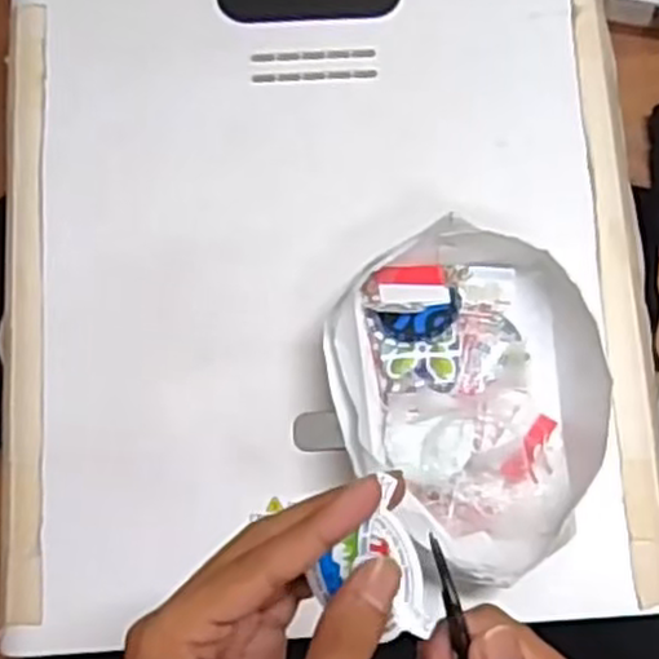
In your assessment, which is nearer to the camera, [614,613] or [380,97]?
[614,613]

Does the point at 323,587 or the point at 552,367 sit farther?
the point at 552,367

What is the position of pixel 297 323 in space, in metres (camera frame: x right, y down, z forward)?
(-0.020, -0.003, 0.585)

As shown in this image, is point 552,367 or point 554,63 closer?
point 552,367

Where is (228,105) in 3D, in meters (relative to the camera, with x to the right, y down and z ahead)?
(-0.066, -0.147, 0.630)

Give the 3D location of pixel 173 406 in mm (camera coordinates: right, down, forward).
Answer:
(-96, 48, 575)

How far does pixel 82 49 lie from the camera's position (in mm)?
638

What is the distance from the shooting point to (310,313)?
587 millimetres

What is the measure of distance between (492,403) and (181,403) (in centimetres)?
19.1

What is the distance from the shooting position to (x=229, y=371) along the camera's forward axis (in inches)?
22.83

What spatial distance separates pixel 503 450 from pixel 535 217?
15.6cm

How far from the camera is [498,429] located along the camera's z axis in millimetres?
546

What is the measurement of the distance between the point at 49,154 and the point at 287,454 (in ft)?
0.816

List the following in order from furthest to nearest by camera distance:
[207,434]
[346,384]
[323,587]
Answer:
[207,434] → [346,384] → [323,587]

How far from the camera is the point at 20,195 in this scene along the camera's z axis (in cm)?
61.4

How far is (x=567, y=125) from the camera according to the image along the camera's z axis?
0.614 metres

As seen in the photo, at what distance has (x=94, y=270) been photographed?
0.593m

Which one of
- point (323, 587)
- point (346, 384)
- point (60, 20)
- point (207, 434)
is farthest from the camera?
point (60, 20)

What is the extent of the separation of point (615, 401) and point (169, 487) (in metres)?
0.278

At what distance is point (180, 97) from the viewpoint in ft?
2.068

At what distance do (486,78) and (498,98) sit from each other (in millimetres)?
17

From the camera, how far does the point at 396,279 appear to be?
1.881ft

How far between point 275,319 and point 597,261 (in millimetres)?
207
